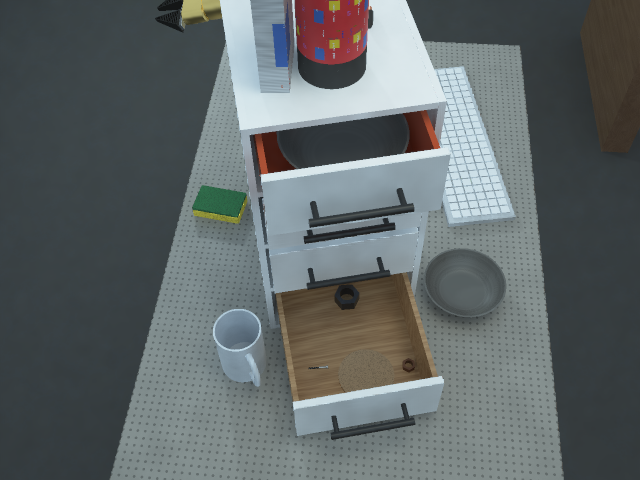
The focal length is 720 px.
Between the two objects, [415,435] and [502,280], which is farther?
[502,280]

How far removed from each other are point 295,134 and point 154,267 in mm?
1425

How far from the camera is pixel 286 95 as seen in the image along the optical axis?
90.4cm

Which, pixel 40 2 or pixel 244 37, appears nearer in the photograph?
pixel 244 37

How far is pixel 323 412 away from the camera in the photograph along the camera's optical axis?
1.082 meters

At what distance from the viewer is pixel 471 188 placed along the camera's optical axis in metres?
1.422

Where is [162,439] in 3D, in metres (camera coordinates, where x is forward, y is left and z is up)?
(1.152, 0.251, -0.317)

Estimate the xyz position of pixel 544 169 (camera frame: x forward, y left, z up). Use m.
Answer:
(2.528, -0.783, 0.246)

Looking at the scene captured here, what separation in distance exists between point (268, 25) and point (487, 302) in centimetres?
67.6

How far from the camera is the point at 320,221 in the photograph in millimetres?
863

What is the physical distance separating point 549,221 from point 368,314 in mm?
1329

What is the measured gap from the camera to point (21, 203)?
8.143 ft

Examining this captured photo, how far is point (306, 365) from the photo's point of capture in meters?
1.209

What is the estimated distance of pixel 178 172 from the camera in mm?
2552

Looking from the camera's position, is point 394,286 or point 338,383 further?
point 394,286

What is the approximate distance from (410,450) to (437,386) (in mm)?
128

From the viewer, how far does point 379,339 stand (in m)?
1.235
